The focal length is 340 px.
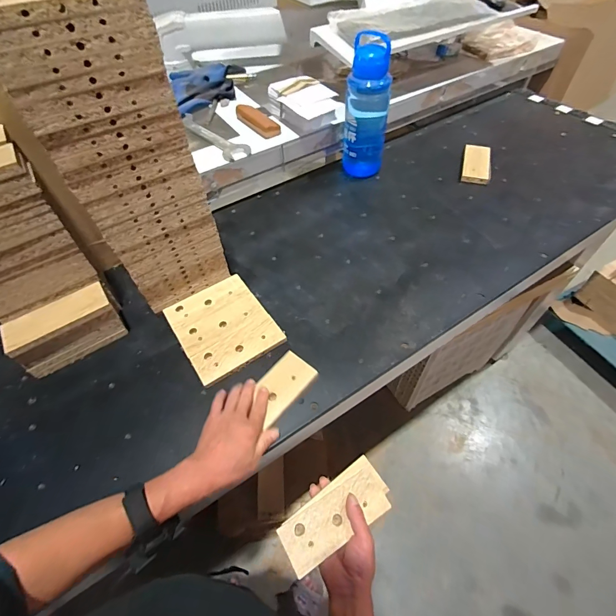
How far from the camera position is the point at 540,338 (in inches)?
63.94

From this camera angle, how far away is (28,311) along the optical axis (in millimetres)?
581

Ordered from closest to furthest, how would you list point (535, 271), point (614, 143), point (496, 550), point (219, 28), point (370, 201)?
point (535, 271) < point (370, 201) < point (614, 143) < point (219, 28) < point (496, 550)

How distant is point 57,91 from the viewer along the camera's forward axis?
0.371 metres

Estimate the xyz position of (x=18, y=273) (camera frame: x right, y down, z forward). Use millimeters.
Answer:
(-453, -54, 538)

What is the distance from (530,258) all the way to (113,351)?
2.835ft

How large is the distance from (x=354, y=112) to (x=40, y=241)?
27.14 inches

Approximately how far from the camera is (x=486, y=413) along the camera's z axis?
4.748 feet

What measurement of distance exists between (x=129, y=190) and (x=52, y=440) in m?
0.410

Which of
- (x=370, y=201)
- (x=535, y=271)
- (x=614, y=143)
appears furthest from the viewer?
(x=614, y=143)

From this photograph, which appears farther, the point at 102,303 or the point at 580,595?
the point at 580,595

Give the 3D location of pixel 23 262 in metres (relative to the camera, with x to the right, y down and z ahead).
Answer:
(-0.439, -0.071, 0.532)

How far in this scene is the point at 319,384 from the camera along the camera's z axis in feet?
1.947

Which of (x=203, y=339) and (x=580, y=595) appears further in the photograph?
(x=580, y=595)

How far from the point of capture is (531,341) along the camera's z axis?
162.5 centimetres

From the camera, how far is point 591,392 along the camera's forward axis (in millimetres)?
1500

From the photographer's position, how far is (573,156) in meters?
0.937

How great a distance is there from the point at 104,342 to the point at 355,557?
55.1cm

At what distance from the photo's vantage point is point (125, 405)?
0.578m

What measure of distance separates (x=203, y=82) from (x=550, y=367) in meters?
1.751

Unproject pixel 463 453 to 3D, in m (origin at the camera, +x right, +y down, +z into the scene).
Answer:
(0.606, 0.567, 1.347)

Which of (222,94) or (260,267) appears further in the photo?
(222,94)

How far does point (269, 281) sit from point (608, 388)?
1593mm
